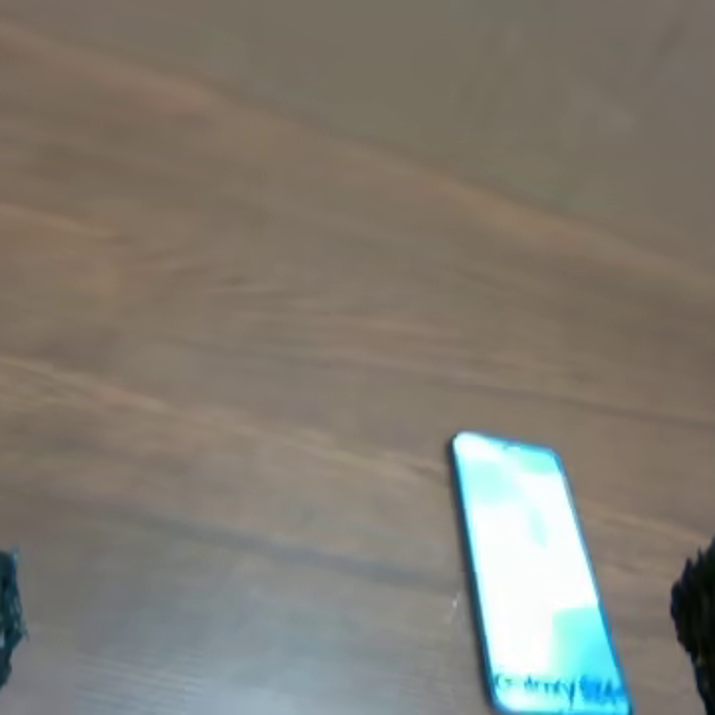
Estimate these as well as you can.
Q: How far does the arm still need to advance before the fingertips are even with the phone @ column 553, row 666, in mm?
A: 142 mm
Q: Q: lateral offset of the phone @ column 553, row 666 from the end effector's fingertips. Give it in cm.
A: 10.7 cm right
